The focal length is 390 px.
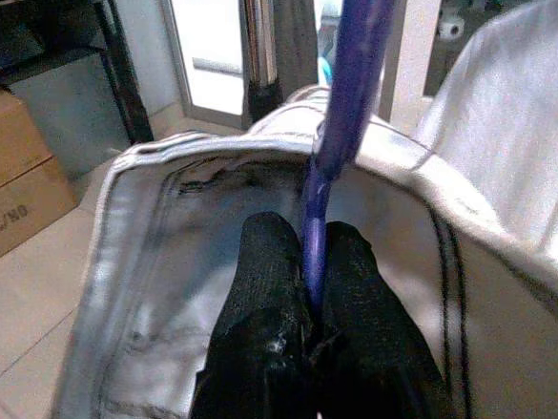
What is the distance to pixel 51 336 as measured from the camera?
934 mm

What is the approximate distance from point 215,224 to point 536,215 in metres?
0.23

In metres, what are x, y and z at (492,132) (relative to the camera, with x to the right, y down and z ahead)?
(0.192, -0.070, 0.347)

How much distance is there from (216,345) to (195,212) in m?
0.07

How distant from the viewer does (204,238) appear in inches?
5.06

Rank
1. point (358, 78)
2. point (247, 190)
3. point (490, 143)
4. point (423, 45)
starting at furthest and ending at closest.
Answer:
point (423, 45), point (490, 143), point (247, 190), point (358, 78)

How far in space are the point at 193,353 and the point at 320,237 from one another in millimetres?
83

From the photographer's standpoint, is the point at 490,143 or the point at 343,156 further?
the point at 490,143

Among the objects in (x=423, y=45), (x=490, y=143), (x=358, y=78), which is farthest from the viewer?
(x=423, y=45)

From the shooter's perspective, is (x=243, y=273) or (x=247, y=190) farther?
(x=247, y=190)

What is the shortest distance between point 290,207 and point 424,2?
0.76 meters

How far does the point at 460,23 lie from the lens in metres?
0.76

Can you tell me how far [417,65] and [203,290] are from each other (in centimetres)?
79.0

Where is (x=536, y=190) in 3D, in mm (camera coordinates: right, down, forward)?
(185, -14, 279)

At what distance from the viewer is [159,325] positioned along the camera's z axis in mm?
134

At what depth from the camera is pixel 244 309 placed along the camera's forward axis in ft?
0.21

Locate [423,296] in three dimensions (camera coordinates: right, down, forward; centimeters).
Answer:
(3.9, 2.4, 10.6)

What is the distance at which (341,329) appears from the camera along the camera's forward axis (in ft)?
0.20

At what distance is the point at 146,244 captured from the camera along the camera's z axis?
0.12 meters

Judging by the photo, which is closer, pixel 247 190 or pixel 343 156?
pixel 343 156

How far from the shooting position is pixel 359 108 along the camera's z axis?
61mm

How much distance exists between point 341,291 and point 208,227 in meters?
0.07

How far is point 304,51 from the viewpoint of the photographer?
42.39 inches
